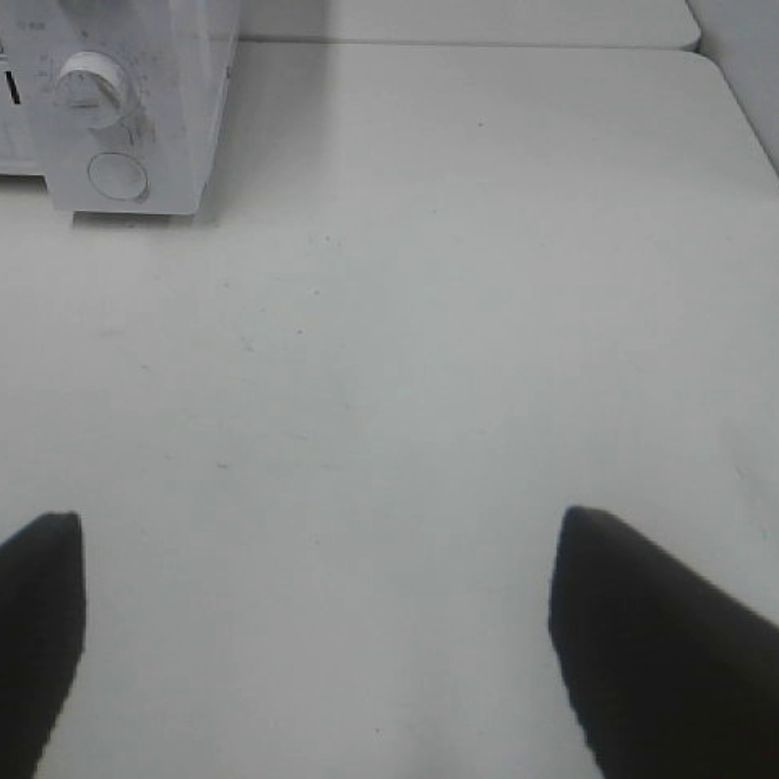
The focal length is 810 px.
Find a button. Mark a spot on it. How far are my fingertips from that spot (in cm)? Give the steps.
Where the fingertips would meet: at (320, 568), depth: about 12.0 cm
Button: at (117, 177), depth: about 49.8 cm
Forward = object depth - fingertip depth = 49.8 - 12.0 = 37.8 cm
Right of the fingertips: about -12.4 cm
Down from the fingertips: about -14.2 cm
Total distance = sqrt(forward^2 + right^2 + down^2) = sqrt(37.8^2 + (-12.4)^2 + (-14.2)^2) = 42.2 cm
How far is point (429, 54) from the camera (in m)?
0.68
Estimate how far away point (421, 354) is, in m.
0.47
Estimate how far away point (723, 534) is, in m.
0.40
